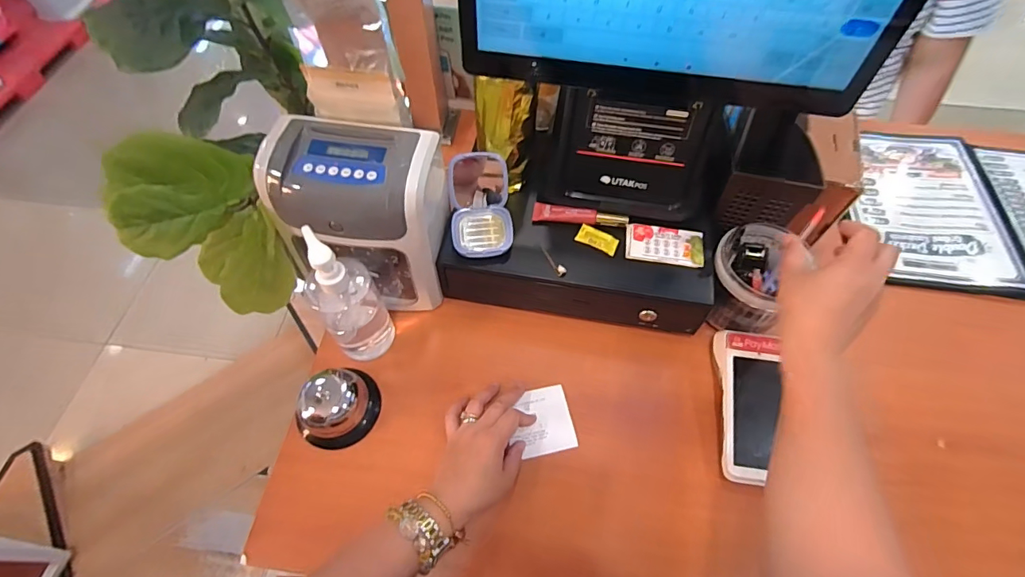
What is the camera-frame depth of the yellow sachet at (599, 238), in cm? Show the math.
Opposite edges: (578, 230), (617, 248)
Actual size across the line of sight ≈ 5.3 cm
Size in the image = √((617 - 578)² + (248 - 230)²) = 43 px
Focal length ≈ 470 px
Distance from the camera = focal length × actual size / size in the image = 470 × 5.3 / 43 = 57.9 cm
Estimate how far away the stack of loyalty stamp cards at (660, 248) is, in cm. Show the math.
Opposite edges: (625, 240), (704, 251)
Actual size across the line of sight ≈ 9.8 cm
Size in the image = √((704 - 625)² + (251 - 240)²) = 80 px
Distance from the camera = focal length × actual size / size in the image = 470 × 9.8 / 80 = 57.6 cm
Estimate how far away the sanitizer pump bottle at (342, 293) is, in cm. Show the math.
Opposite edges: (304, 225), (378, 357)
Actual size across the line of sight ≈ 17.3 cm
Size in the image = √((378 - 304)² + (357 - 225)²) = 151 px
Distance from the camera = focal length × actual size / size in the image = 470 × 17.3 / 151 = 53.8 cm
